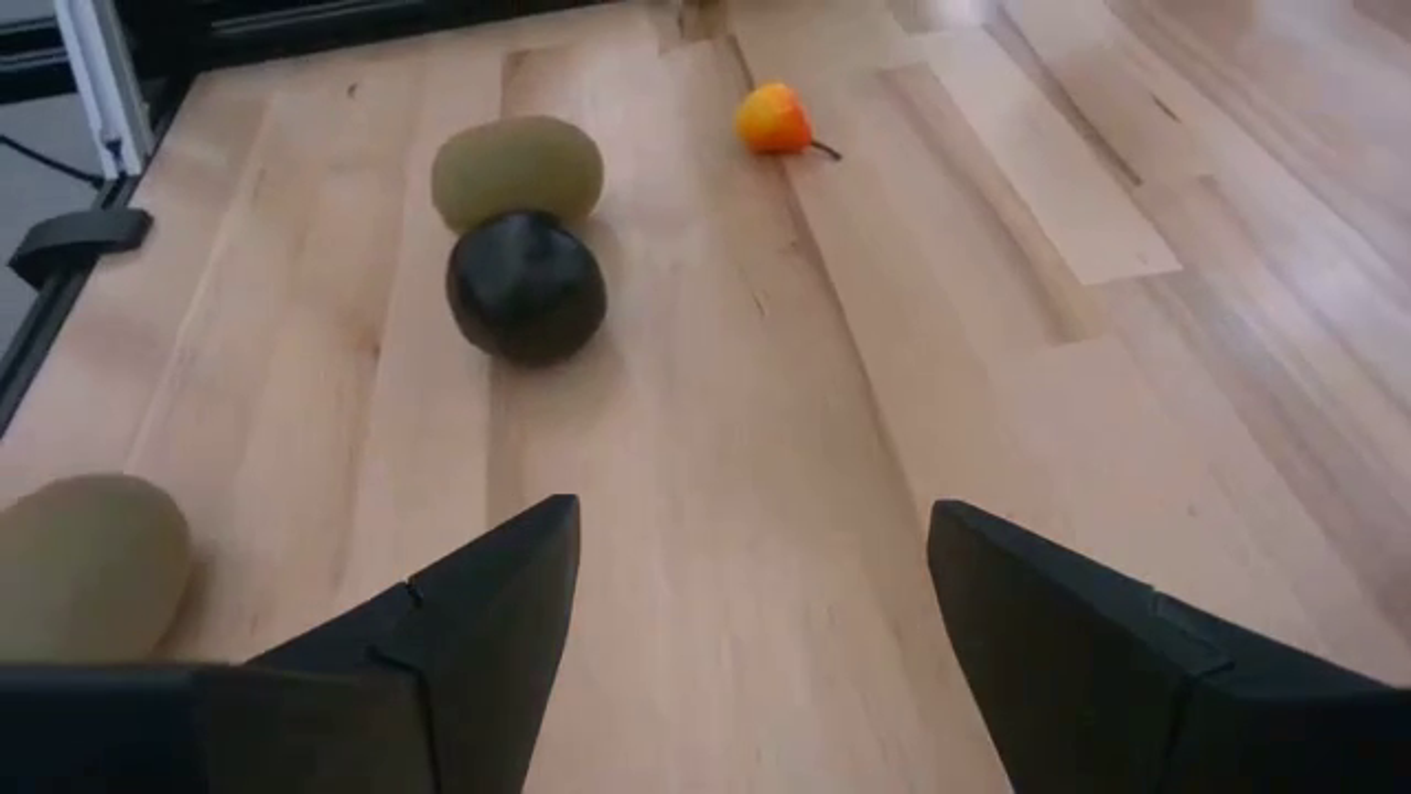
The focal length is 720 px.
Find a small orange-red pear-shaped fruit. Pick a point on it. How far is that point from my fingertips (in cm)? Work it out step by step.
Where the fingertips would meet: at (770, 524), depth: about 10.9 cm
Small orange-red pear-shaped fruit: at (772, 124), depth: about 32.8 cm
Forward = object depth - fingertip depth = 32.8 - 10.9 = 21.9 cm
Right of the fingertips: about 2.2 cm
Down from the fingertips: about -14.6 cm
Total distance = sqrt(forward^2 + right^2 + down^2) = sqrt(21.9^2 + 2.2^2 + (-14.6)^2) = 26.4 cm
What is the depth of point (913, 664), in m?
0.198
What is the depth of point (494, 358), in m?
0.281
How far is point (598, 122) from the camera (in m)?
0.376
